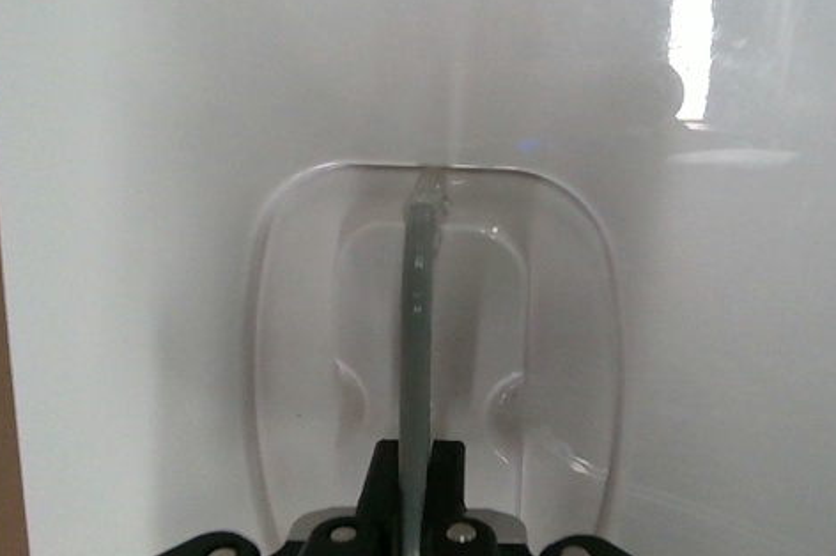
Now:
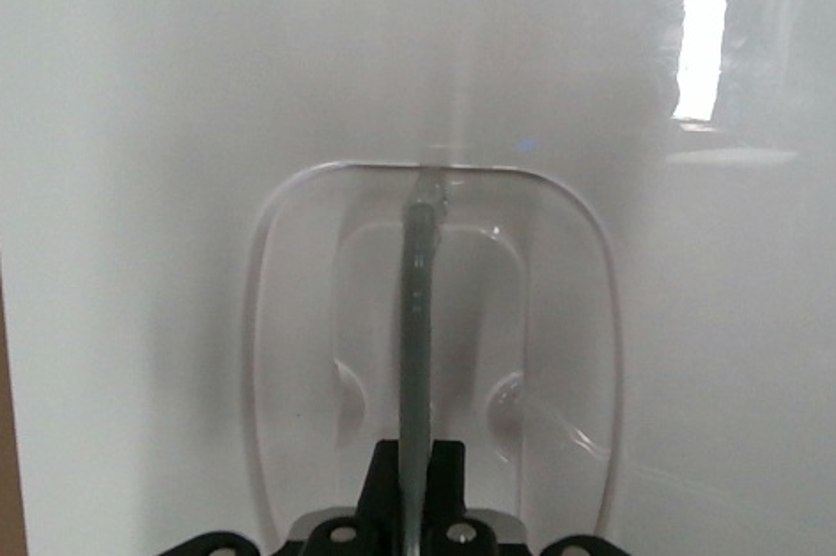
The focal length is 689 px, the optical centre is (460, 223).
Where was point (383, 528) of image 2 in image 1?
on the gripper
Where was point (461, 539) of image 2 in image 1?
on the gripper
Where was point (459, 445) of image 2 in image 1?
on the gripper
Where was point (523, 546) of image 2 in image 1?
on the gripper
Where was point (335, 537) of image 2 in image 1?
on the gripper
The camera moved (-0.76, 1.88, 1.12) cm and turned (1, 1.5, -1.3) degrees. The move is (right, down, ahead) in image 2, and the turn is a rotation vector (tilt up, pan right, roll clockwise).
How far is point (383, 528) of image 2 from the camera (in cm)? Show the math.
In image 1: it moves with the camera, so can't triangulate
Depth by eye ≈ 12.6 cm
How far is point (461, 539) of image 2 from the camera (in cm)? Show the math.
In image 1: it moves with the camera, so can't triangulate
Depth by eye ≈ 11.6 cm
